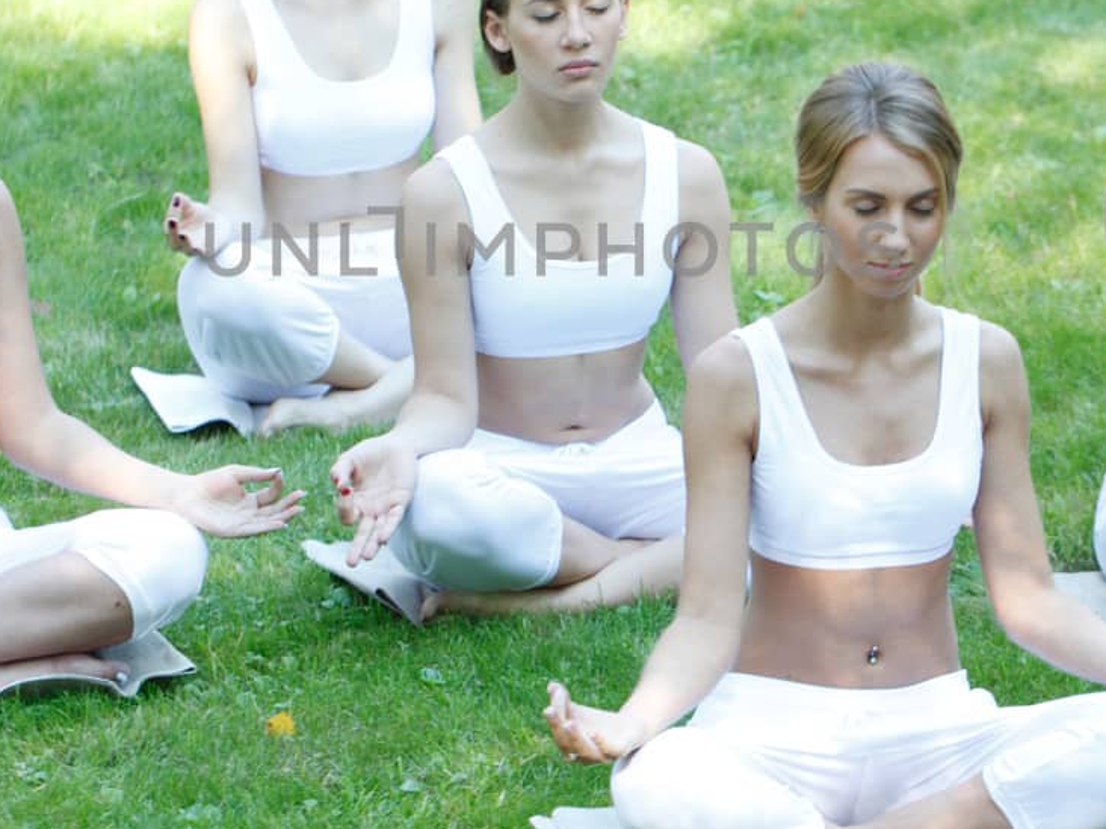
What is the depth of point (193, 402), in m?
7.35
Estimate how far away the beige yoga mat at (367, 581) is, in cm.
597.7
